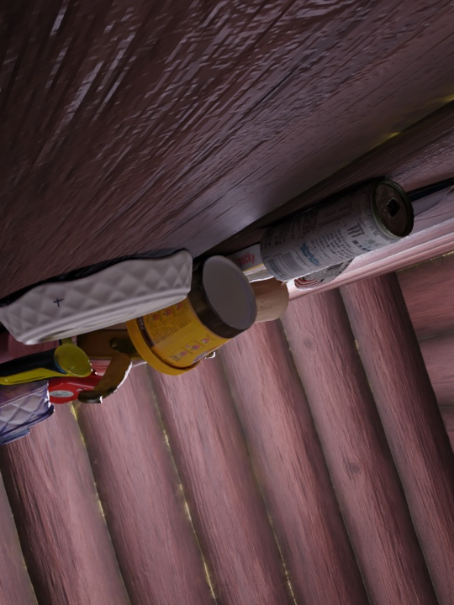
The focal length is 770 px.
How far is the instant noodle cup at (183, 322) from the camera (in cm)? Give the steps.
Edges: (144, 360), (246, 276)
True size ≈ 15.3 cm
Size in the image = √((246 - 144)² + (360 - 276)²) = 132 px
Distance from the camera = focal length · true size / size in the image = 770 · 15.3 / 132 = 89.2 cm
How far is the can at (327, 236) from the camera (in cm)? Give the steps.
Edges: (261, 260), (409, 200)
True size ≈ 15.0 cm
Size in the image = √((409 - 261)² + (260 - 200)²) = 160 px
Distance from the camera = focal length · true size / size in the image = 770 · 15.0 / 160 = 72.2 cm
